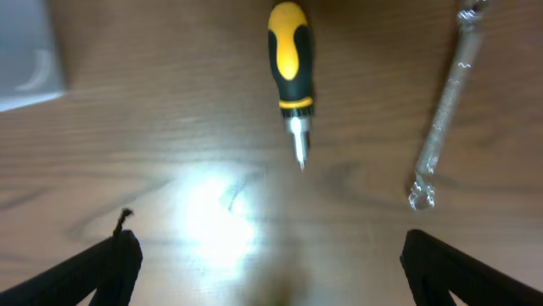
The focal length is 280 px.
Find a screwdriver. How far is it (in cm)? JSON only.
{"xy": [289, 41], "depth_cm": 17.6}
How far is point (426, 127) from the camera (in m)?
0.22
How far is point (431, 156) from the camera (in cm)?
22.7
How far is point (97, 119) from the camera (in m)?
0.22
